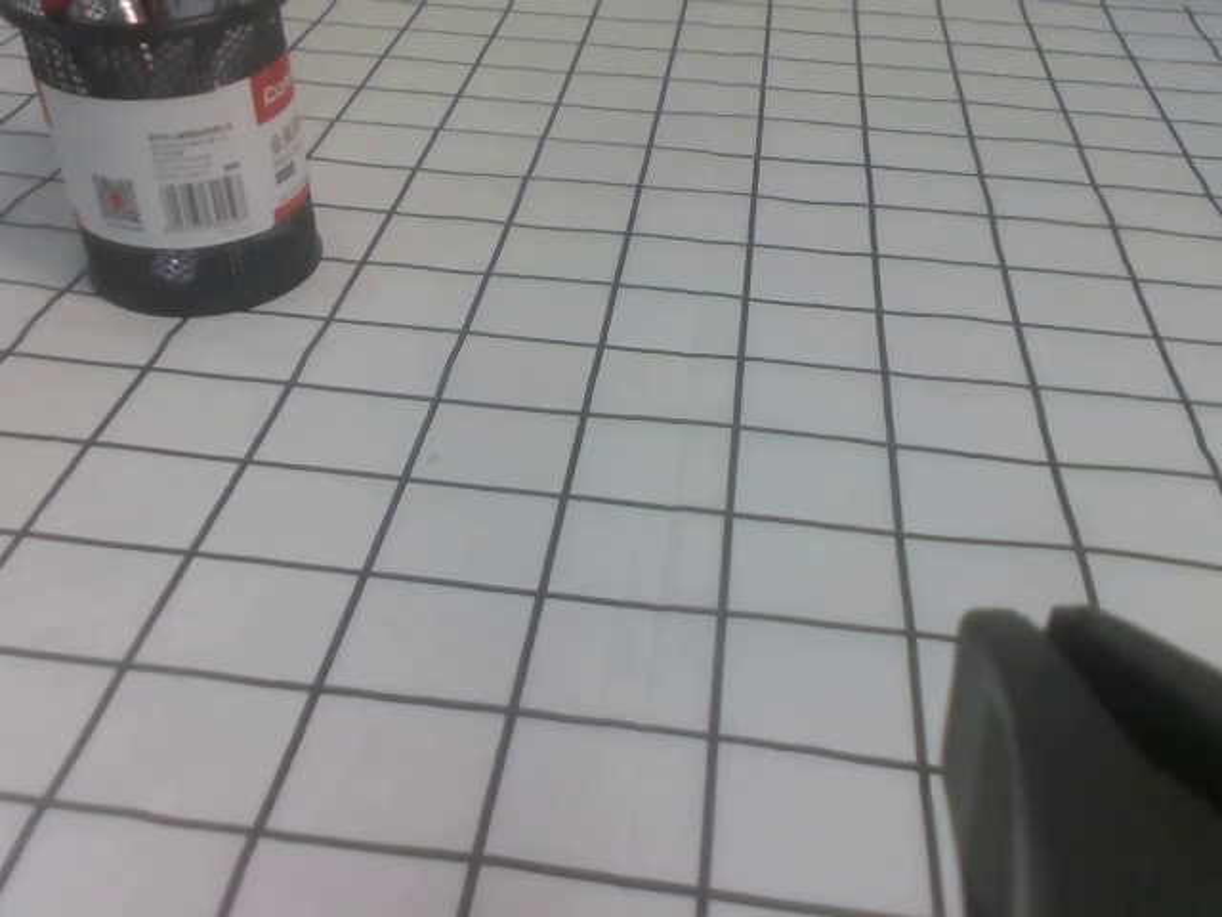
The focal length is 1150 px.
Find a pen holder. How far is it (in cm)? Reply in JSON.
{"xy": [172, 113], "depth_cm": 36.0}
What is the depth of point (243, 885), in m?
0.244
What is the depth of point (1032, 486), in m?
0.346
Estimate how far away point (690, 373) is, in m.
0.386
